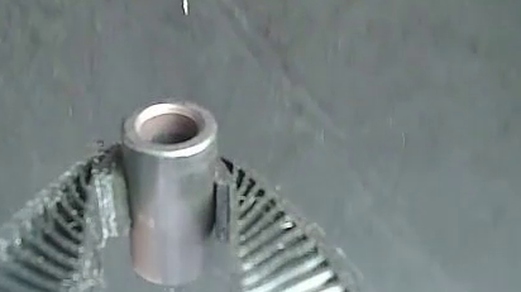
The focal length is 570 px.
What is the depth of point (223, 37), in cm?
25.8
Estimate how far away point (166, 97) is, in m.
0.26
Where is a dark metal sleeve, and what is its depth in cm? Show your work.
Location: (170, 187)
Opposite edges: (171, 103), (171, 285)
Size in pixels = 285 - 103 = 182 px
True size: about 4.0 cm
Distance from the camera = focal length * true size / size in pixels = 570 * 4.0 / 182 = 12.5 cm
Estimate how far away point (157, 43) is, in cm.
25.5
